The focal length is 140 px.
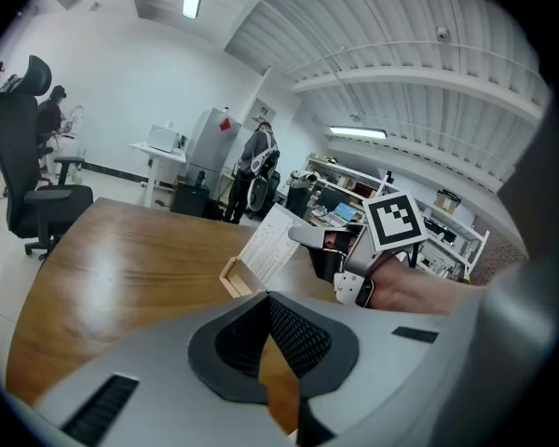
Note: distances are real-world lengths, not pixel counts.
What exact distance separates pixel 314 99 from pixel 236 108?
5.627ft

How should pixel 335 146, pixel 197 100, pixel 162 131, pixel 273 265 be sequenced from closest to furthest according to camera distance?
1. pixel 273 265
2. pixel 162 131
3. pixel 197 100
4. pixel 335 146

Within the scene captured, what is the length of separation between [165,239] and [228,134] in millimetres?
2041

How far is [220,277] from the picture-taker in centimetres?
29.7

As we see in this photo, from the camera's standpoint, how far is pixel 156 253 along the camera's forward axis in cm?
25.2

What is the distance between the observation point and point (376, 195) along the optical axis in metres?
2.241

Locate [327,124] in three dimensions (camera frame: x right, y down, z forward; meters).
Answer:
(1.327, -2.651, 3.226)

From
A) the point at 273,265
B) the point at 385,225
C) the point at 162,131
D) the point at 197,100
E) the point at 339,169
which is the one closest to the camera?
the point at 385,225

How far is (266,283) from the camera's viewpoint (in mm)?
248

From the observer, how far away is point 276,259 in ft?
0.837

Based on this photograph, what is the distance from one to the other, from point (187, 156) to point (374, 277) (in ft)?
7.861

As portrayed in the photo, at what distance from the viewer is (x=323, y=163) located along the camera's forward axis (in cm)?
317.7

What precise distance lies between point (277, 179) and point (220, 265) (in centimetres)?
309.4

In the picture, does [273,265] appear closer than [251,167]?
Yes

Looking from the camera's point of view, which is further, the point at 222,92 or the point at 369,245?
the point at 222,92

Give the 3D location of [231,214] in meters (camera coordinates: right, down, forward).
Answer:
(-0.725, -0.133, 2.051)

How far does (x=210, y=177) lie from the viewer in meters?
1.961

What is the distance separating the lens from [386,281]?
0.487 ft

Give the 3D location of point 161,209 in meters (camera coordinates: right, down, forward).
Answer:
(-1.585, -0.187, 1.536)

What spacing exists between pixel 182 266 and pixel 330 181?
3865 mm

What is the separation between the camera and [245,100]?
6.620ft

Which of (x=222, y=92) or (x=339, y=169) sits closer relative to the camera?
(x=222, y=92)

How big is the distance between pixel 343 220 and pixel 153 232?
2257 mm
